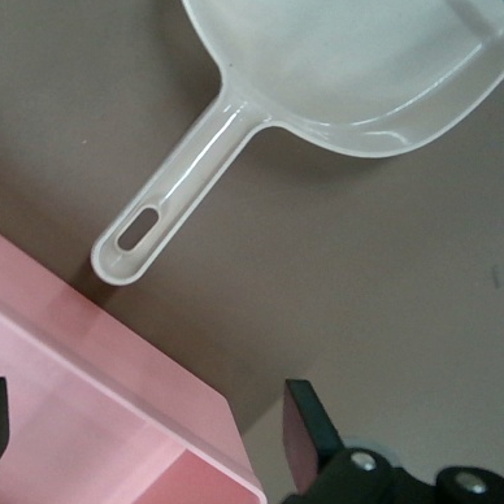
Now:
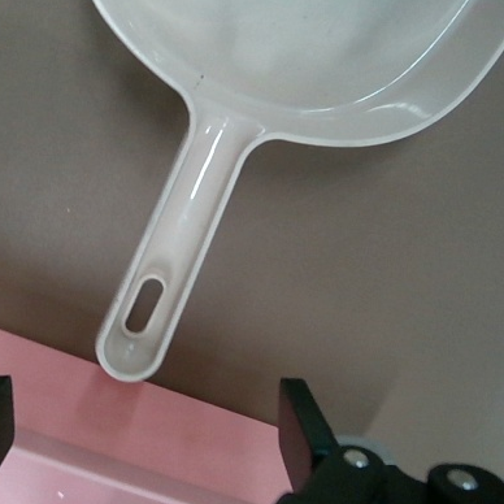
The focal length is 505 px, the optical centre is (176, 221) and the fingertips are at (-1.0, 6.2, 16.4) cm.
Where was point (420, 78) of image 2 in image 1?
[400, 120]
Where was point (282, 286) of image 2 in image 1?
[242, 260]
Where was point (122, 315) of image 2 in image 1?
[119, 231]
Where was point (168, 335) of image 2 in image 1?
[149, 260]
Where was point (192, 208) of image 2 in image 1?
[199, 163]
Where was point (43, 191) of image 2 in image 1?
[68, 119]
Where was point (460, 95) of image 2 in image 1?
[427, 138]
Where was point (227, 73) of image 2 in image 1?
[252, 69]
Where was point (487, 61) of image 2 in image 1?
[452, 120]
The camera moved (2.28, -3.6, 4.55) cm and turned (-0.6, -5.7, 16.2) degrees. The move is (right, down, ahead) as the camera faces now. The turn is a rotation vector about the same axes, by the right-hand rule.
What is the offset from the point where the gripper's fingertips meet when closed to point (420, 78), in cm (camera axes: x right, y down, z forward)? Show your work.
In image 1: (400, 120)
Lens distortion: small
Corrected for the turn = (400, 120) rotated by (0.6, 5.7, -16.2) degrees = (422, 41)
Shift in y = 41 - 78 = -37 px
Pixels from centre = 41 - 221 = -180 px
Depth = (focal length * move down - pixels from centre * move ahead) / shift = (505 * (-3.6) - (-180) * 4.55) / (-37) = (-1818 - (-819)) / (-37) = -999 / (-37) = 27.0 cm
Right of the camera = (x - centre x) * depth / focal length = (420 - 176) * 27.0 / 505 = 13.0 cm
Down from the camera = (y - centre y) * depth / focal length = (78 - 221) * 27.0 / 505 = -7.6 cm
From the fingertips = (right, down, depth) - fingertips = (13.0, -7.6, 27.0) - (-1.0, 6.2, 16.4) = (14.0, -13.8, 10.6) cm
Between the fingers? no
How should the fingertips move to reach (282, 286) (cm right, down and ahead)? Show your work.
In image 1: (242, 260)
Lens distortion: small
Corrected for the turn = (242, 260) rotated by (0.6, 5.7, -16.2) degrees = (301, 228)
Shift in y = 228 - 286 = -58 px
Pixels from centre = 228 - 221 = 7 px
Depth = (focal length * move down - pixels from centre * move ahead) / shift = (505 * (-3.6) - 7 * 4.55) / (-58) = (-1818 - 31.85) / (-58) = -1849.85 / (-58) = 31.9 cm
Right of the camera = (x - centre x) * depth / focal length = (282 - 176) * 31.9 / 505 = 6.7 cm
Down from the camera = (y - centre y) * depth / focal length = (286 - 221) * 31.9 / 505 = 4.1 cm
From the fingertips = (right, down, depth) - fingertips = (6.7, 4.1, 31.9) - (-1.0, 6.2, 16.4) = (7.7, -2.1, 15.5) cm
Between the fingers? no
